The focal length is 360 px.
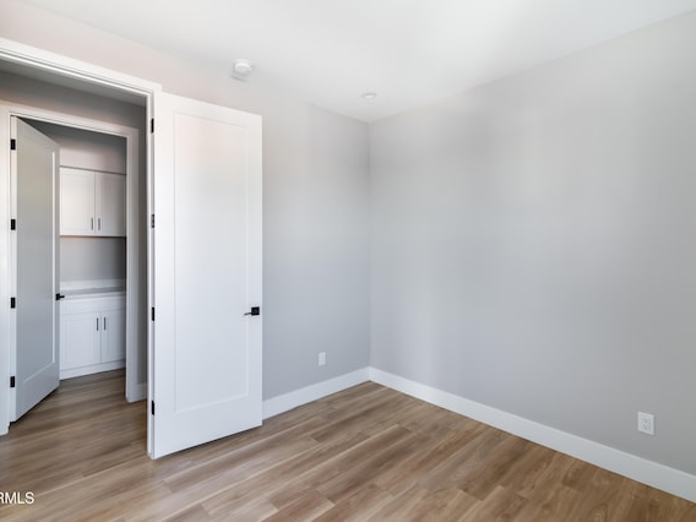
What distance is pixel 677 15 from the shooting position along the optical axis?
213 cm

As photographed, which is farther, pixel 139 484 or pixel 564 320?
pixel 564 320

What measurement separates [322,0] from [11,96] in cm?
254

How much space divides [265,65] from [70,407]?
336 cm

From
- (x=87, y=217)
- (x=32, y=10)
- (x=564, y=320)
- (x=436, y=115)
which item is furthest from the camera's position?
(x=87, y=217)

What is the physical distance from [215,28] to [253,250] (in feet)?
4.87

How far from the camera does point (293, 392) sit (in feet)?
10.8

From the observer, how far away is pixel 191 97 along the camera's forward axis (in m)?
2.63

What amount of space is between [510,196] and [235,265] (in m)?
2.18

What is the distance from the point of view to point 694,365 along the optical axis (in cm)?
212

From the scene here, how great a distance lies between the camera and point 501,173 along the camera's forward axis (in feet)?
9.49

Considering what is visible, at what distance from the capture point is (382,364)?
3.84m

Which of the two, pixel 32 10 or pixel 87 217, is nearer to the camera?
pixel 32 10

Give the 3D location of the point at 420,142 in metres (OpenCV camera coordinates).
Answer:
(0.68, -1.11, 3.45)

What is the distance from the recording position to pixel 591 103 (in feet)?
8.04

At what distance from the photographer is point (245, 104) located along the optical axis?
2.93 m

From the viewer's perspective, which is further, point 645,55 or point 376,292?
point 376,292

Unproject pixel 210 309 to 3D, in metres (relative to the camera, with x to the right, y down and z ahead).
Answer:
(-1.01, 0.35, 2.63)

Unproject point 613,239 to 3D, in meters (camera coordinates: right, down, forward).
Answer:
(1.70, -0.14, 2.38)

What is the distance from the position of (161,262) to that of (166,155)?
2.37ft

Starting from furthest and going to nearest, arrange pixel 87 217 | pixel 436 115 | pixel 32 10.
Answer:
pixel 87 217
pixel 436 115
pixel 32 10

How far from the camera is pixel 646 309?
7.42 feet

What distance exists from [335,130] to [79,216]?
3.17 metres
